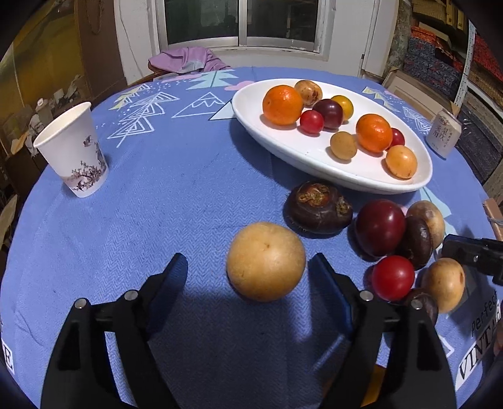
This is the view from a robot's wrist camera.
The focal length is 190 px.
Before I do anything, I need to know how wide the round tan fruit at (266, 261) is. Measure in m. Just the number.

0.042

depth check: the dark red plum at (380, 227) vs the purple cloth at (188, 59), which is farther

purple cloth

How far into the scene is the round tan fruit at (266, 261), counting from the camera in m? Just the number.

0.091

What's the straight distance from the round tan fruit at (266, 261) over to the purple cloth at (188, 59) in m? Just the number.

1.021

